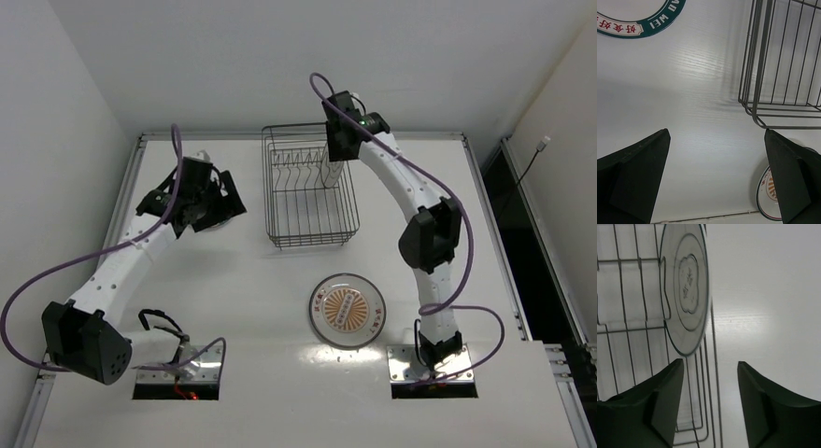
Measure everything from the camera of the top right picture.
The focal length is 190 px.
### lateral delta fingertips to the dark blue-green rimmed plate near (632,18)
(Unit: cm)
left: 12.4 centimeters

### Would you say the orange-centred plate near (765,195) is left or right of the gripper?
right

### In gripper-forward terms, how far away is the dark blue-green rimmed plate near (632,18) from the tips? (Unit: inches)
about 7.5 inches

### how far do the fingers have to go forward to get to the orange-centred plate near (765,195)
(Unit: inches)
about 1.9 inches

